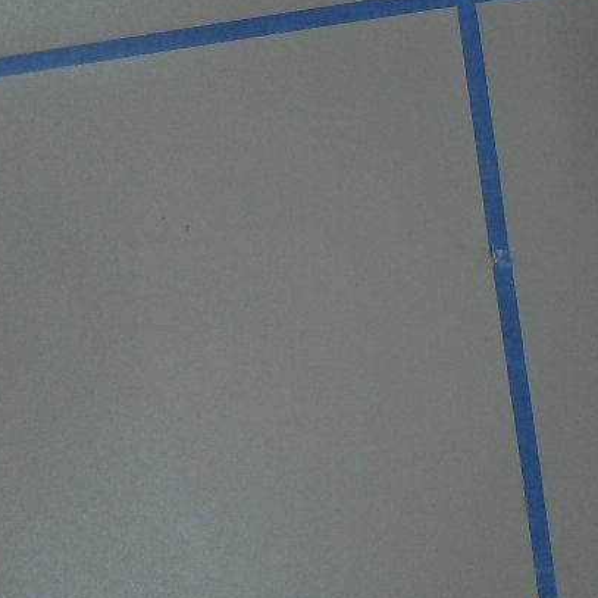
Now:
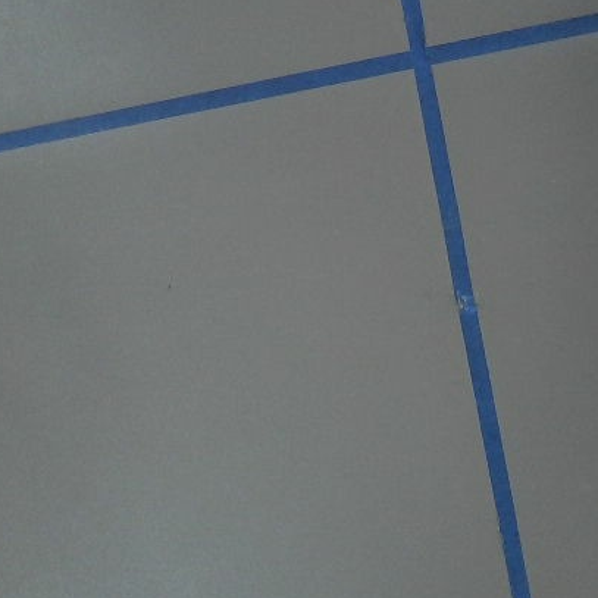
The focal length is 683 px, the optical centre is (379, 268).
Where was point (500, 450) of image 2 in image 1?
[528, 412]
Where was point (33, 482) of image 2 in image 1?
[36, 428]
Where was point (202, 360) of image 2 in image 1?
[219, 307]
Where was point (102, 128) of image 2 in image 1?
[121, 55]
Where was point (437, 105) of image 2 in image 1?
[480, 46]
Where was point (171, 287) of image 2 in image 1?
[189, 228]
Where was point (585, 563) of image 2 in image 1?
out of view
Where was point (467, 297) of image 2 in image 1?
[503, 251]
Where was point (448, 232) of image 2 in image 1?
[486, 182]
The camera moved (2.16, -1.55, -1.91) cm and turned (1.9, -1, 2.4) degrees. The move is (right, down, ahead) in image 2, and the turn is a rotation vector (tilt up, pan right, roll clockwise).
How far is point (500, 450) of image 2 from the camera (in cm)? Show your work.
Same point in image 1: (528, 412)
Lens distortion: small
Without the rotation = (528, 412) rotated by (-1.9, 1, -2.4) degrees = (548, 430)
Shift in x = 548 - 500 = 48 px
Pixels from centre = 548 - 379 = 169 px
Depth = (focal length * move right - pixels from centre * move ahead) / shift = (683 * 2.16 - 169 * (-1.91)) / 48 = (1475.28 - (-322.79)) / 48 = 1798.07 / 48 = 37.5 cm
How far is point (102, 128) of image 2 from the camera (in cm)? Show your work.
Same point in image 1: (121, 55)
Lens distortion: small
Without the rotation = (121, 55) rotated by (-1.9, 1, -2.4) degrees = (129, 91)
Shift in y = 91 - 128 = -37 px
Pixels from centre = 91 - 268 = -177 px
Depth = (focal length * move down - pixels from centre * move ahead) / shift = (683 * (-1.55) - (-177) * (-1.91)) / (-37) = (-1058.65 - 338.07) / (-37) = -1396.72 / (-37) = 37.7 cm
